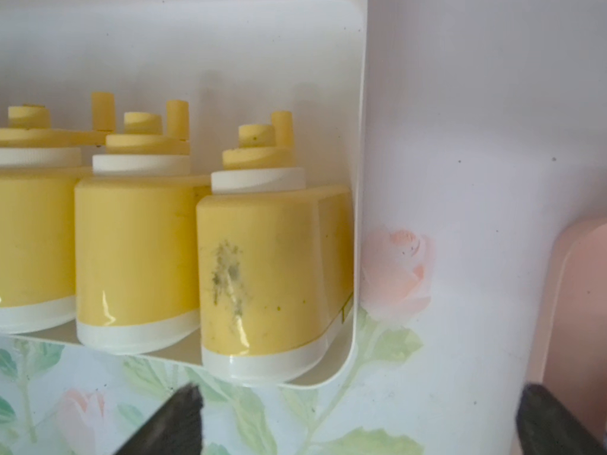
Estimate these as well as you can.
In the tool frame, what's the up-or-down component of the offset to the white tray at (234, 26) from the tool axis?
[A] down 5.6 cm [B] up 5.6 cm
[B]
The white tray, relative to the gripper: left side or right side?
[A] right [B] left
[B]
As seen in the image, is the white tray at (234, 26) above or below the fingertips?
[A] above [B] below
[A]
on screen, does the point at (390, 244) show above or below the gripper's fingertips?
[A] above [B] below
[A]
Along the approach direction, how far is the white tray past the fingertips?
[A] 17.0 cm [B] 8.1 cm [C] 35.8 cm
[A]
